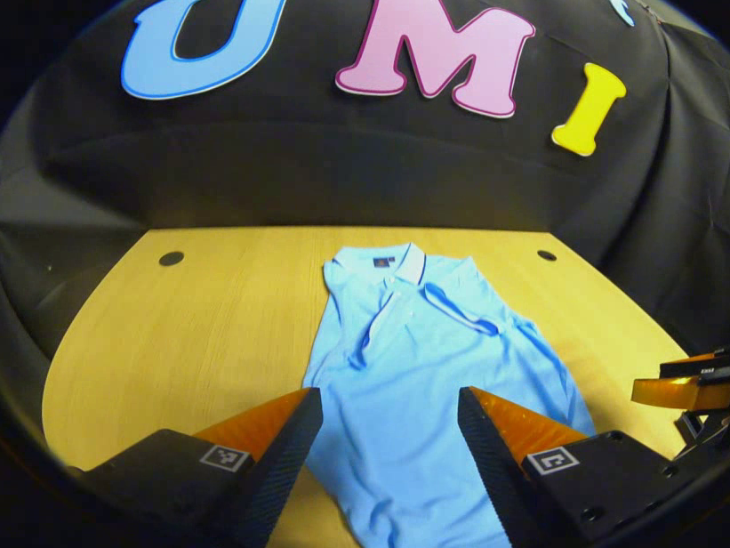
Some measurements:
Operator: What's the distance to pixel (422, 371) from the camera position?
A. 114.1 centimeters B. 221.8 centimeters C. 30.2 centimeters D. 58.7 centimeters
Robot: C.
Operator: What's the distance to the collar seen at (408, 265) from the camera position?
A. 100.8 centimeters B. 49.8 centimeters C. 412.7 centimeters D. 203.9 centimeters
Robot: B.
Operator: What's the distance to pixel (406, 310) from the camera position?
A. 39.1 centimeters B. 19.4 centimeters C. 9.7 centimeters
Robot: A.
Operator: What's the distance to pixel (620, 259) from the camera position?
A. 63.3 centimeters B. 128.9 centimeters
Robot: A.
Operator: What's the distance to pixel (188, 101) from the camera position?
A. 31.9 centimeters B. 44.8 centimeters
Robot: A.
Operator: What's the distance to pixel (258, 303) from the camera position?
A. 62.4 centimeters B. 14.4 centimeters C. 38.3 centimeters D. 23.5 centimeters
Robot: C.
